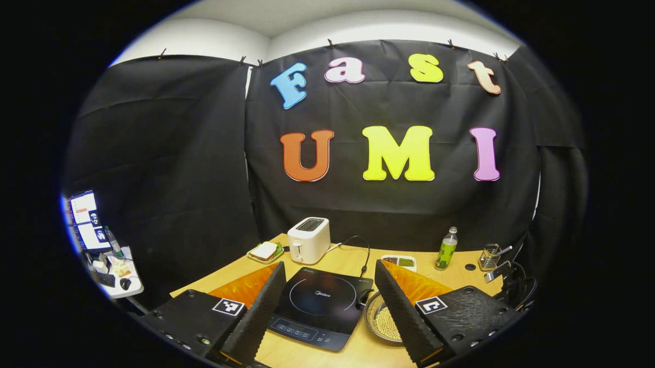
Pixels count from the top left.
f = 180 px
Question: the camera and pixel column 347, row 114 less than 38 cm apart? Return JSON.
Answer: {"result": false}

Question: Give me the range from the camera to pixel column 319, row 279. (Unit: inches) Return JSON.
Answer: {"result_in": 19.4}

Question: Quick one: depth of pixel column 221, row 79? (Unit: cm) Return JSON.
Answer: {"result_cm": 77.9}

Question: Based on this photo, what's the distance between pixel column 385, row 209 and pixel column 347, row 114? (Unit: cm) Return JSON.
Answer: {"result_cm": 55.0}

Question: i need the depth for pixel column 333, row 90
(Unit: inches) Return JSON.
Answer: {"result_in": 31.2}

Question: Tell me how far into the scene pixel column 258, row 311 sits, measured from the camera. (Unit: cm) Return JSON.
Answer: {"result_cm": 6.8}

